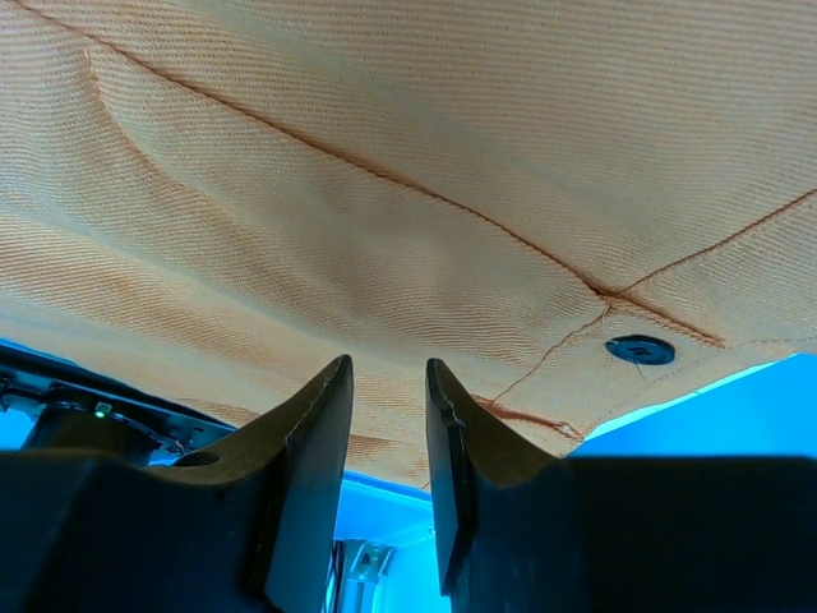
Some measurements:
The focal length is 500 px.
Q: Scanning the camera image from right to left, does the black button near (640, 350) show up later than the gripper?
A: no
Q: In which direction, left or right, would the black button near (640, 350) travel across the frame if it were taken away from the middle?
A: right
